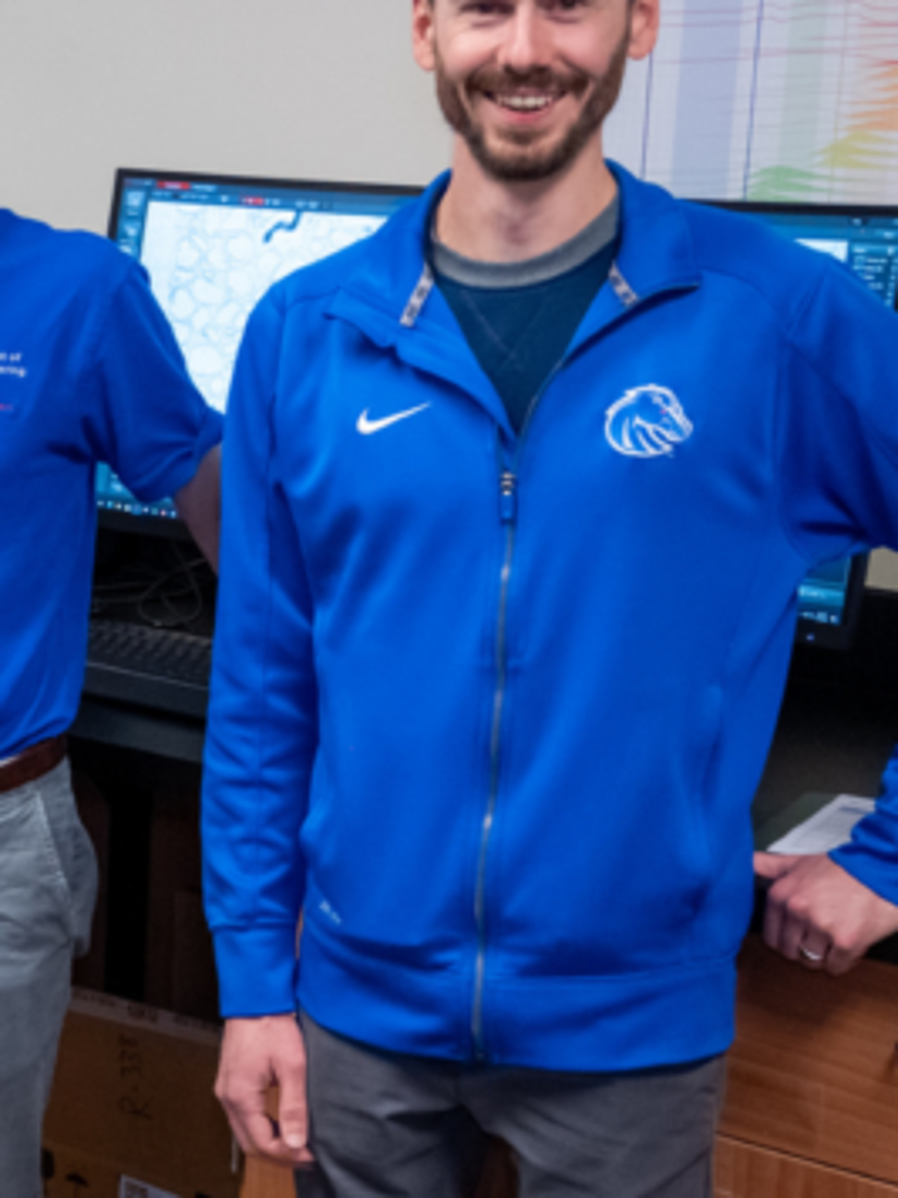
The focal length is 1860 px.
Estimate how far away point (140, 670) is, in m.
1.939
